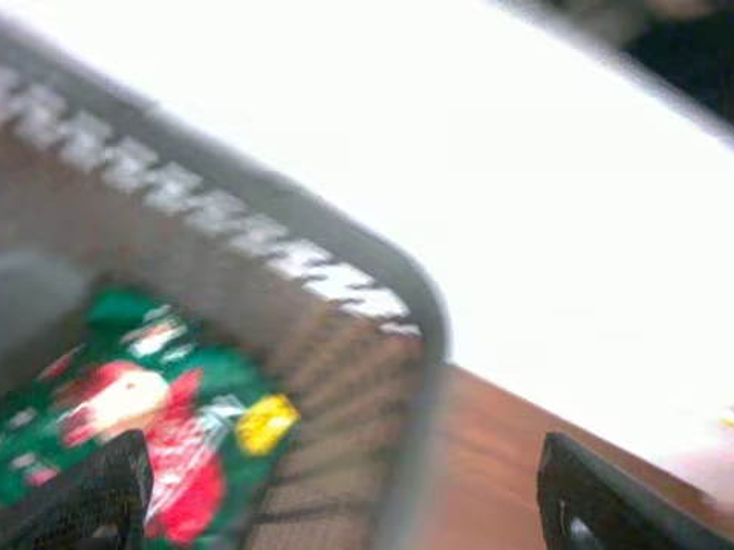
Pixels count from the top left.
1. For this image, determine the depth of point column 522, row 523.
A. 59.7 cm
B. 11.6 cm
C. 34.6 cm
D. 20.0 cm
A. 59.7 cm
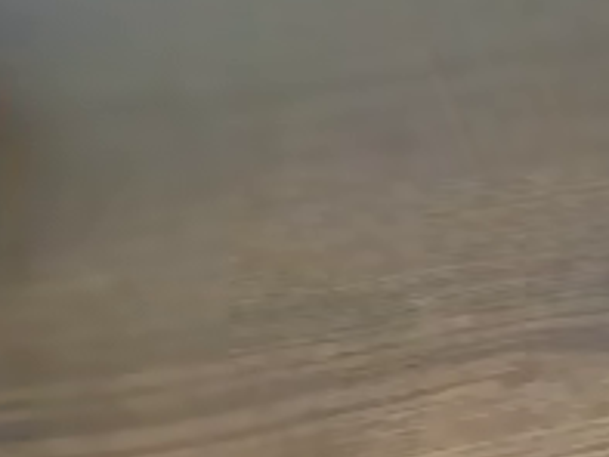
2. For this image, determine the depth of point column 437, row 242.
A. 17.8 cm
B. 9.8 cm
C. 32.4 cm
C. 32.4 cm
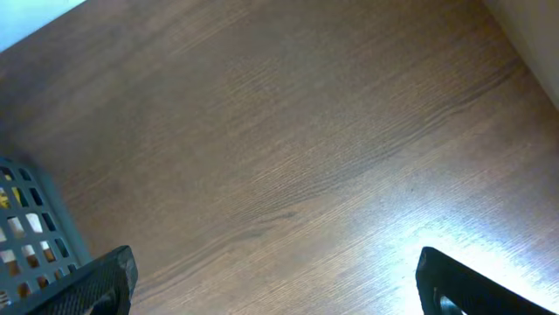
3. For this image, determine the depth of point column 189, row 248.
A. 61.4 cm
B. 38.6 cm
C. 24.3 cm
B. 38.6 cm
